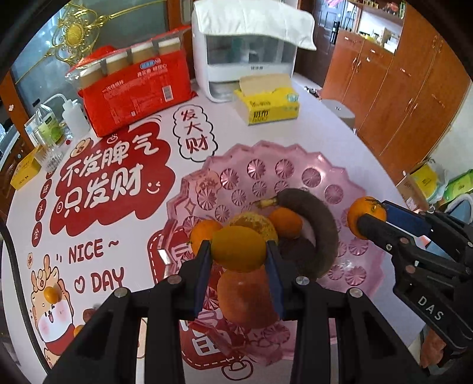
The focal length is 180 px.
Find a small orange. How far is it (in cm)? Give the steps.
Pixel: (204, 229)
Edges: (190, 245), (214, 220)
Size in the image = √((214 - 190)² + (245 - 220)²) = 35 px
Real size ≈ 3.5 cm
Distance from the camera = focal length × real size / size in the image = 180 × 3.5 / 35 = 18.0 cm
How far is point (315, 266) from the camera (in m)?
0.181
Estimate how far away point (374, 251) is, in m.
0.175
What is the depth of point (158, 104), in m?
0.384
